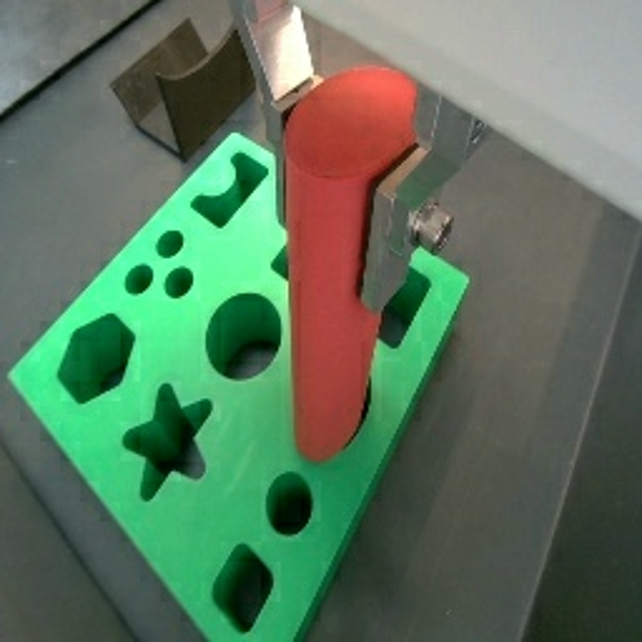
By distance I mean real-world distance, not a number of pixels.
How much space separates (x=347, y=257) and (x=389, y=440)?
0.125m

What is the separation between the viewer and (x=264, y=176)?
0.348 metres

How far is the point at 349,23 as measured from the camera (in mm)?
80

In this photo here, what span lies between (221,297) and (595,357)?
29.1cm

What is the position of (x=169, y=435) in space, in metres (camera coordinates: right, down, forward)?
(-0.099, 0.058, 0.270)

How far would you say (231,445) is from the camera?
240 mm

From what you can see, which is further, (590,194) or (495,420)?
(590,194)

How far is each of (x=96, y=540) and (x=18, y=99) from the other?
442mm

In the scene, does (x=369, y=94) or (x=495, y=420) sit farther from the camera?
(x=495, y=420)

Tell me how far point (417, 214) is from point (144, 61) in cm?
44.6

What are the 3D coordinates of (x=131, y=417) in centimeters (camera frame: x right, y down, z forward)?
(-11.7, 4.5, 25.0)

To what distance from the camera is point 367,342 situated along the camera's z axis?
0.577 ft

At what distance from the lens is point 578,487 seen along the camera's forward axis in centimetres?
25.9

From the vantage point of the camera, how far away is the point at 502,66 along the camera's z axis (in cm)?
6.7

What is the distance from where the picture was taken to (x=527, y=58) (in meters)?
0.063

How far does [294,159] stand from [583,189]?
378 millimetres

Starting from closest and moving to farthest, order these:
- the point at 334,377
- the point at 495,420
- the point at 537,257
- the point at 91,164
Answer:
the point at 334,377 → the point at 495,420 → the point at 537,257 → the point at 91,164

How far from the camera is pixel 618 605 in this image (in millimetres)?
191

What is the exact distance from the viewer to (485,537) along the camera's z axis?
256 millimetres

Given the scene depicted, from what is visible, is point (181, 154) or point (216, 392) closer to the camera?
point (216, 392)

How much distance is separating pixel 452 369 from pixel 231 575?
19.4 centimetres

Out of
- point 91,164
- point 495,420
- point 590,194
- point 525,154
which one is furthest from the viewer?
point 91,164

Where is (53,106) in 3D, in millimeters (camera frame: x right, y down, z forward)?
(-321, -201, 480)
